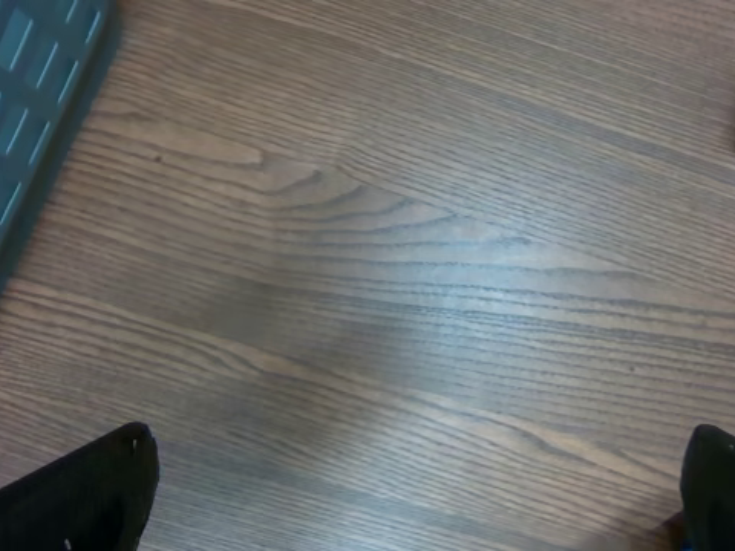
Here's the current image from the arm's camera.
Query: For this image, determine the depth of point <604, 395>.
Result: Roughly 12.9 in.
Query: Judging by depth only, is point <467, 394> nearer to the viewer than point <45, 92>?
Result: No.
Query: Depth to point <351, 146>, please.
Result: Roughly 13.1 in.
